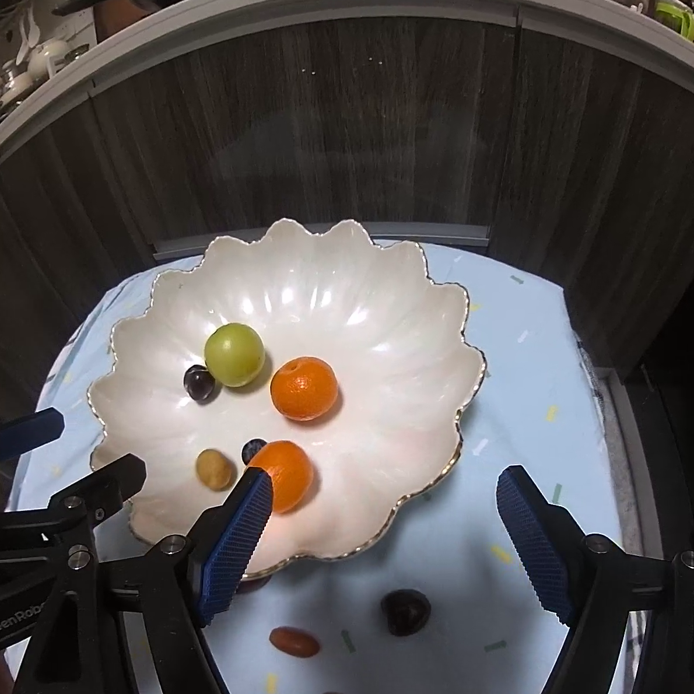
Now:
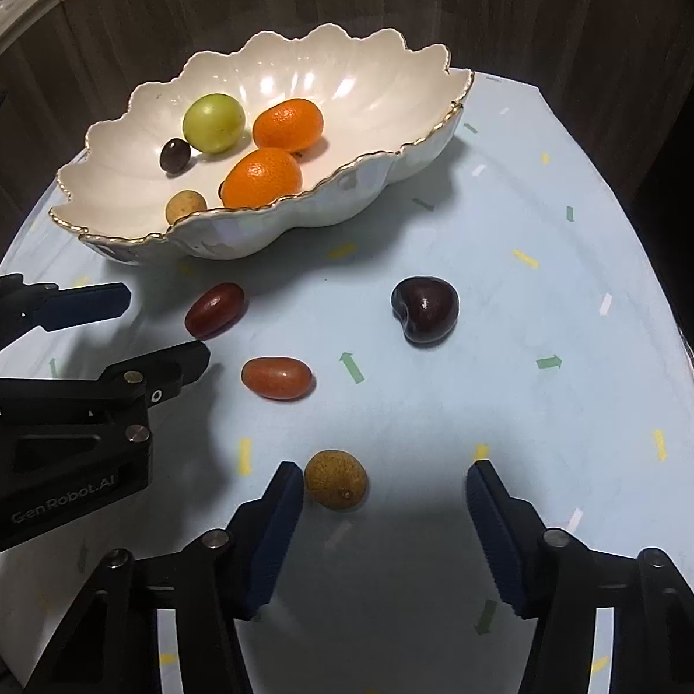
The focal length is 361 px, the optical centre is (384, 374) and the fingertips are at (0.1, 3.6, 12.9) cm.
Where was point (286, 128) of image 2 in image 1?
[301, 400]
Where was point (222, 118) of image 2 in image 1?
[241, 356]
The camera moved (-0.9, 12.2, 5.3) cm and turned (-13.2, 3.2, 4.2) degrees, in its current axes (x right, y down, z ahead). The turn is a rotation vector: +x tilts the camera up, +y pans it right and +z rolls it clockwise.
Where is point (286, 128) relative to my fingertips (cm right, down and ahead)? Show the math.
Same point in image 1: (301, 400)
Lens distortion: too large to triangulate
Estimated depth ≈ 18.2 cm
Right of the camera ≈ -6.2 cm
Down from the camera ≈ -15.5 cm
Offset = (right, down, depth) − fingertips = (-6.2, -15.5, 18.2) − (0.1, 3.6, 12.9) = (-6.3, -19.1, 5.3) cm
Between the fingers? no
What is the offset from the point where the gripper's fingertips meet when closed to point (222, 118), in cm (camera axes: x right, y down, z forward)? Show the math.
Same point in image 1: (241, 356)
Lens distortion: too large to triangulate
Estimated depth ≈ 18.7 cm
Right of the camera ≈ -11.4 cm
Down from the camera ≈ -18.1 cm
Offset = (right, down, depth) − fingertips = (-11.4, -18.1, 18.7) − (0.1, 3.6, 12.9) = (-11.5, -21.7, 5.8) cm
Between the fingers? no
